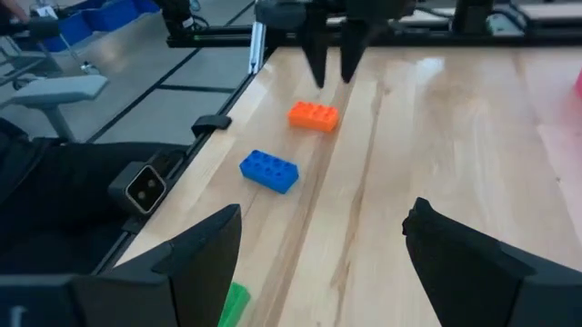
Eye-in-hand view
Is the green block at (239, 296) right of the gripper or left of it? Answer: left
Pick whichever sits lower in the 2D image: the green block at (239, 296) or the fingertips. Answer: the green block at (239, 296)
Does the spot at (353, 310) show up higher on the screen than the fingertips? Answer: no
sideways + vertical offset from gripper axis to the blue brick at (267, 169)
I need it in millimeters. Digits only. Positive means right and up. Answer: (-39, -65)
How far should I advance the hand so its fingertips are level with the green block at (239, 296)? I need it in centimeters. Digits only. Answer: 9.0
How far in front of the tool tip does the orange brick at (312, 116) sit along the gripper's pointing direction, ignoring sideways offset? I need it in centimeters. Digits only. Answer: 29.2
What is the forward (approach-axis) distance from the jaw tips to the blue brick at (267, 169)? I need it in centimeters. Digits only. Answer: 21.2
